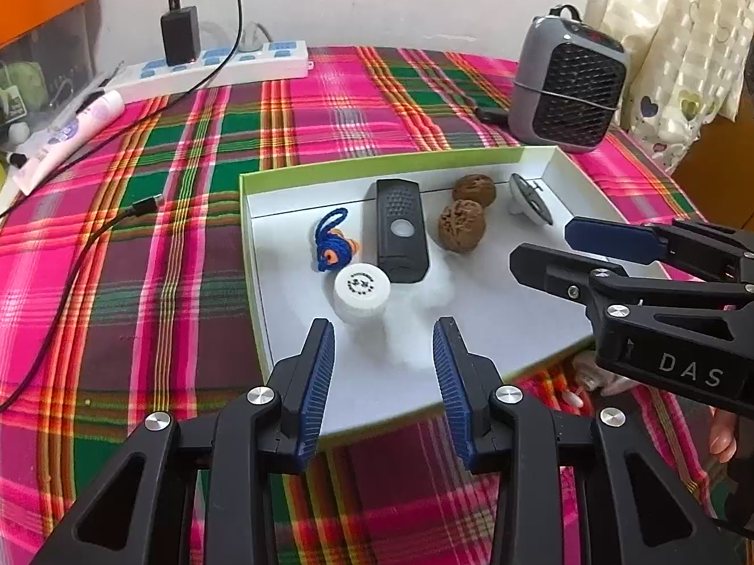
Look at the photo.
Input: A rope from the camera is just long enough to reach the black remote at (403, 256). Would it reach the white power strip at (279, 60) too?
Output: no
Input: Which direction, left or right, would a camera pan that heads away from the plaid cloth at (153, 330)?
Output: right
